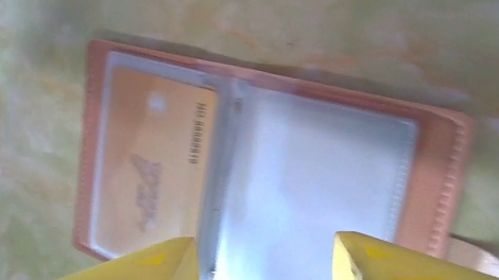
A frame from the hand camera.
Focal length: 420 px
How far should I advance the hand so its fingertips are level with the tan-gold card seen at 153,156? Answer in a sentence. Only counting the approach direction, the tan-gold card seen at 153,156 is forward of the fingertip plane by 7.8 cm.
Along the approach vector, what's the offset from the TCP to the card holder seen at 265,176? Answer in a sentence. Projected onto the approach axis, the distance from the fingertips to the card holder seen at 265,176 comes to 5.9 cm.
does the gripper need to shift left to line up with the tan-gold card seen at 153,156 yep
